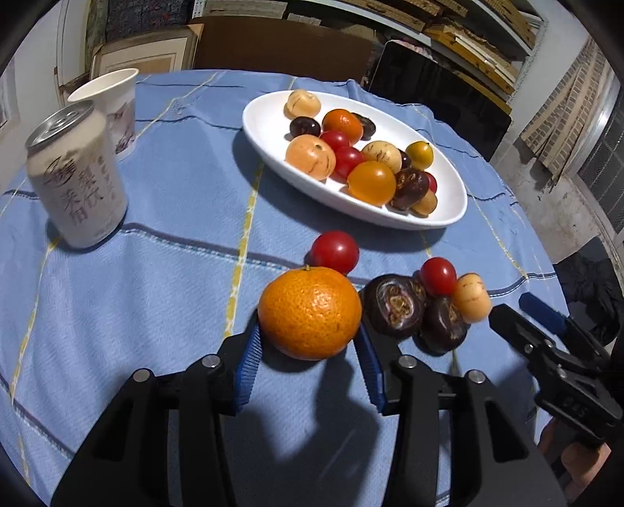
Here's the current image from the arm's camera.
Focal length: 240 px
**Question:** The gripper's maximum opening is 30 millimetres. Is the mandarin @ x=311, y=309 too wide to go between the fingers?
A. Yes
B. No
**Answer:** A.

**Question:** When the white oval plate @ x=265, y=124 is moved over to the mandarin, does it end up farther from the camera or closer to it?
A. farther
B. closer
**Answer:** B.

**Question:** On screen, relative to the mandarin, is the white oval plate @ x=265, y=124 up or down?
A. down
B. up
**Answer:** B.

